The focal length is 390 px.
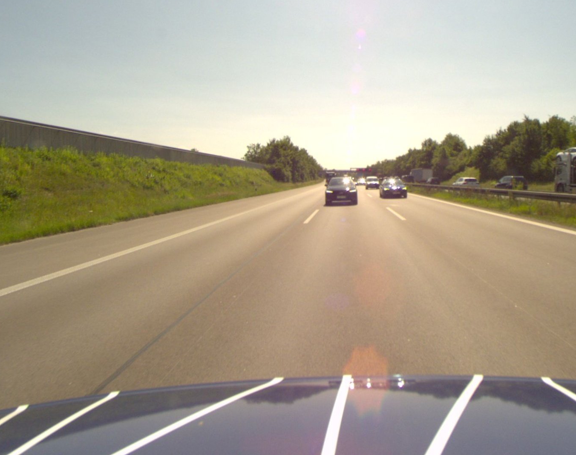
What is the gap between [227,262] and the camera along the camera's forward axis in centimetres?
854

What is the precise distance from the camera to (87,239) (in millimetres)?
13678

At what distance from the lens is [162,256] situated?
976cm

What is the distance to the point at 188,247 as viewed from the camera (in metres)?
10.7

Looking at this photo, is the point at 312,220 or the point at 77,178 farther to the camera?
the point at 77,178

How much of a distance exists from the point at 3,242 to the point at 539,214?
45.7 feet

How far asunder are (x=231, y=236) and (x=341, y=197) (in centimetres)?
1086

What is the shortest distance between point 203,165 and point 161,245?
40.6 m

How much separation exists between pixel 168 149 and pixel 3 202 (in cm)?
2551

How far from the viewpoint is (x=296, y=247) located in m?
9.70

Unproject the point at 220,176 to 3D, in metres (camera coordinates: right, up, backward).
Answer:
(-8.07, 6.57, -50.16)

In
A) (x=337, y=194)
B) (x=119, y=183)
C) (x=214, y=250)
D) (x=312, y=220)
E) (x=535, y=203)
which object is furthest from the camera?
(x=119, y=183)

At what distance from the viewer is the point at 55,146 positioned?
88.9ft

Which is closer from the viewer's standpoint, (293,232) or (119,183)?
(293,232)

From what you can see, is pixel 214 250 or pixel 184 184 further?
pixel 184 184

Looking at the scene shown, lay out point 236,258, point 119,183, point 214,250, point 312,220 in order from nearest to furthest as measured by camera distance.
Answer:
point 236,258 → point 214,250 → point 312,220 → point 119,183

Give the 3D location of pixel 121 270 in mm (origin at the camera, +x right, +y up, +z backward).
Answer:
(-3180, -790, -8435)

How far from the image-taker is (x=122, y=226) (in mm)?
17203

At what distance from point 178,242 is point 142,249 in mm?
1042

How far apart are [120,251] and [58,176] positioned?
1602 cm

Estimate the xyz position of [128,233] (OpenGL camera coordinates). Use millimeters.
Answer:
(-5385, -116, -14664)

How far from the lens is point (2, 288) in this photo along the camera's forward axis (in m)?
7.64

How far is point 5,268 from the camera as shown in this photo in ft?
31.3
